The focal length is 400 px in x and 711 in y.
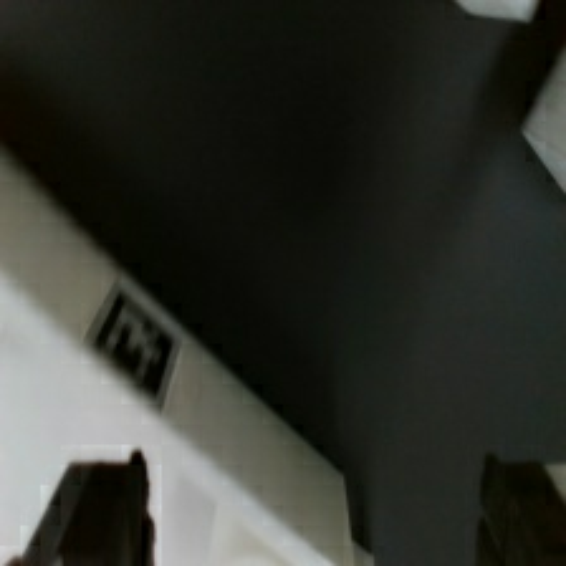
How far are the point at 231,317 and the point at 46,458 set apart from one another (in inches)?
3.05

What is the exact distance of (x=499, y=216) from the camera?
13.8cm

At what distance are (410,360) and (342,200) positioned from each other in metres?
0.044

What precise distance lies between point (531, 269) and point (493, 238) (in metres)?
0.016

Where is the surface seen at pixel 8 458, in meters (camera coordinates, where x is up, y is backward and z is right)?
(-0.038, -0.151, -0.105)

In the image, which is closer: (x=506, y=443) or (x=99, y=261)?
(x=99, y=261)

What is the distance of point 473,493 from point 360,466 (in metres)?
0.048

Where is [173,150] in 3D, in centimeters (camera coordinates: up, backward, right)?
(2.4, -13.1, -3.7)

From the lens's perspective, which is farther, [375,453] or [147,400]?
[375,453]

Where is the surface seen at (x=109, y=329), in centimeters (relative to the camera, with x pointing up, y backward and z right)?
(-0.9, -11.9, -5.3)

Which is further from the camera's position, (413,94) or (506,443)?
(506,443)

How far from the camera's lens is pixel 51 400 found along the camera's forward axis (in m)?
0.146

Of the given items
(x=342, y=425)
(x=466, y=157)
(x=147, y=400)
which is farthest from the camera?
(x=342, y=425)

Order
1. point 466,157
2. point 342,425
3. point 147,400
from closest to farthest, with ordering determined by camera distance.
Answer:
point 147,400 → point 466,157 → point 342,425

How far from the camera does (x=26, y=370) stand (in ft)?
0.470

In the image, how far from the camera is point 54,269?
0.119 m

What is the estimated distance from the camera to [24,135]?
12.8 centimetres

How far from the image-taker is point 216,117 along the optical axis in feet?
0.424

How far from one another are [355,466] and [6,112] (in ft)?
0.460

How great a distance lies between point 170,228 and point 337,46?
6.5 centimetres

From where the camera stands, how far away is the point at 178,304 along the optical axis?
14.2 centimetres

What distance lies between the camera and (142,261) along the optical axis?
0.138 m

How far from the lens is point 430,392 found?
15.3 centimetres
